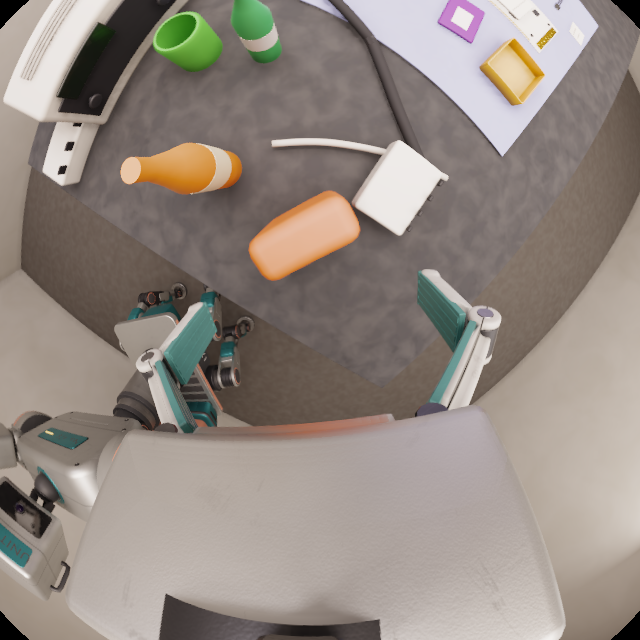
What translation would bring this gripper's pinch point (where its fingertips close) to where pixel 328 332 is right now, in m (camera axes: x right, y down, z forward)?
(0.023, 0.038, 0.364)

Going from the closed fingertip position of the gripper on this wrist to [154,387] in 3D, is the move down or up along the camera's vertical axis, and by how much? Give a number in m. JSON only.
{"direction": "down", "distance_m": 0.046}

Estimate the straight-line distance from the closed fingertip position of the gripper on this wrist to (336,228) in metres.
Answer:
0.13

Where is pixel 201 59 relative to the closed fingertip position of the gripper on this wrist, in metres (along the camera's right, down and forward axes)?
(-0.182, -0.401, 0.061)

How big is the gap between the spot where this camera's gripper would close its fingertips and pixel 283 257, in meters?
0.13

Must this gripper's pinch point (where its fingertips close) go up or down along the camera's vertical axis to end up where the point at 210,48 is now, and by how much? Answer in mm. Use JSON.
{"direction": "up", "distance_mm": 412}

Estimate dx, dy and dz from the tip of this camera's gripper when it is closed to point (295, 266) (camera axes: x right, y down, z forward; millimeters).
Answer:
(-22, -48, 118)

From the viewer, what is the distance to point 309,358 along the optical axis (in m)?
1.51

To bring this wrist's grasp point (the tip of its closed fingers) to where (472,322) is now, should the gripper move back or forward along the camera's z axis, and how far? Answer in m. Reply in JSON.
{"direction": "back", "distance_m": 0.068}

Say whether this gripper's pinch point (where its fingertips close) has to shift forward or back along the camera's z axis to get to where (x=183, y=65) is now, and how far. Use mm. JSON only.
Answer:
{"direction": "forward", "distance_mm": 61}

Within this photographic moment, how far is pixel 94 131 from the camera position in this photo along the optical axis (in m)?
0.28

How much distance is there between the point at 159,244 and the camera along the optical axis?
0.43 m

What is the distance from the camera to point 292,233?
0.27 metres

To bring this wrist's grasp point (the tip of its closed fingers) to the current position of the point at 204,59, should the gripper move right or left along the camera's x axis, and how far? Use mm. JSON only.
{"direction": "left", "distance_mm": 179}

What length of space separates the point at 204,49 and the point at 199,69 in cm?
5.7

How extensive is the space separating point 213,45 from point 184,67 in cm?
6.2

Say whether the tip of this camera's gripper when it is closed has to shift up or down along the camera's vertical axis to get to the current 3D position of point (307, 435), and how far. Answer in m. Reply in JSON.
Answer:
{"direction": "down", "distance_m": 0.037}

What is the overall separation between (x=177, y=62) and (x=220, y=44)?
0.08 m

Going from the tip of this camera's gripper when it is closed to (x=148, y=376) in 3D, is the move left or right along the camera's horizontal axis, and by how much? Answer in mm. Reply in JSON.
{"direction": "left", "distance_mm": 84}

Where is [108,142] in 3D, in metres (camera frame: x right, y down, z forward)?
(-0.420, -0.352, 0.308)
